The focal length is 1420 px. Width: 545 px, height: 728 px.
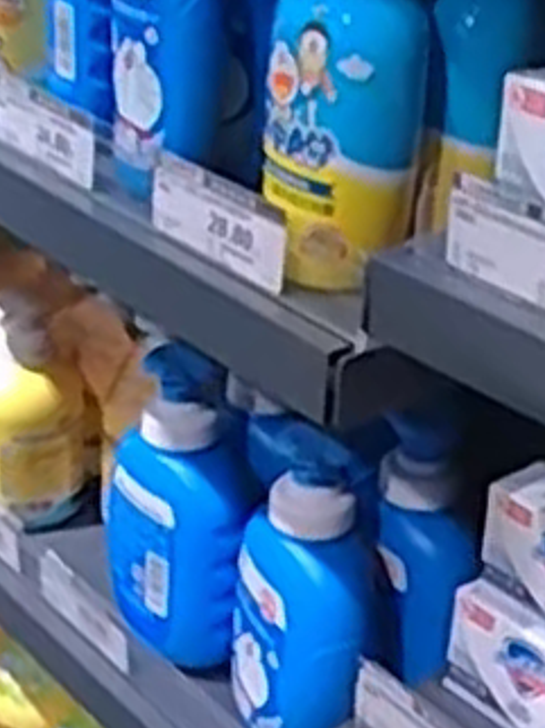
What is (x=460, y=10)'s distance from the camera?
2.056 feet

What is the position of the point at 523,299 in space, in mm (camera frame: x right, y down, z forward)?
(91, -23, 512)

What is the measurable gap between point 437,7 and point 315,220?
0.344 ft

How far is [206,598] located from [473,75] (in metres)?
0.343

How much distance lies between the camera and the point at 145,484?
833 millimetres

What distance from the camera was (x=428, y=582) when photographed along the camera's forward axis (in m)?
0.797

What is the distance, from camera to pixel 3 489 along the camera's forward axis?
3.151ft

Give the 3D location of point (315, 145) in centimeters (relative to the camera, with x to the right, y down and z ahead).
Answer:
(1.9, -9.3, 61.5)

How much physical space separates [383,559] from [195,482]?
12.1cm

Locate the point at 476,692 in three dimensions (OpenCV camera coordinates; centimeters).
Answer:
(9.9, 16.0, 68.2)

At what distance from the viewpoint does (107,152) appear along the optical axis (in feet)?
2.429

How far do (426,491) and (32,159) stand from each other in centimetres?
27.8

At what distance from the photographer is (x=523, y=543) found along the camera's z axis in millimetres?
643

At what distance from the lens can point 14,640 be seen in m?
1.045

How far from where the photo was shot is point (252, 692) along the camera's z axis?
31.35 inches

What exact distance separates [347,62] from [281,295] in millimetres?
105

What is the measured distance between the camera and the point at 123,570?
2.815 ft
